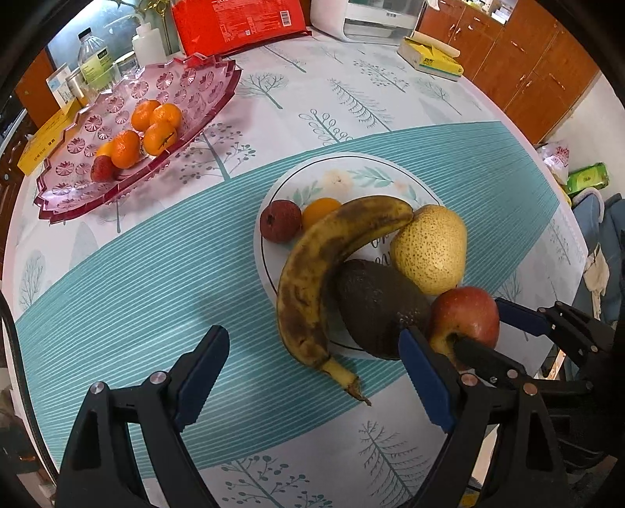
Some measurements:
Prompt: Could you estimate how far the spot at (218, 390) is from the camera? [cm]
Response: I'd say 15.6 cm.

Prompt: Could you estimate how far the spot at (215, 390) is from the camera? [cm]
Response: I'd say 15.6 cm.

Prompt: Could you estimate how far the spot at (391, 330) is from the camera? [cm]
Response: I'd say 13.8 cm.

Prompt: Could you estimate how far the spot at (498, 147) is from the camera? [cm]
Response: I'd say 30.1 cm.

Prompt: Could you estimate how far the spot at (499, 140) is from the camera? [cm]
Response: I'd say 31.2 cm.

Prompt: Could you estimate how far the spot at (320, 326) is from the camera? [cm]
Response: I'd say 15.6 cm.

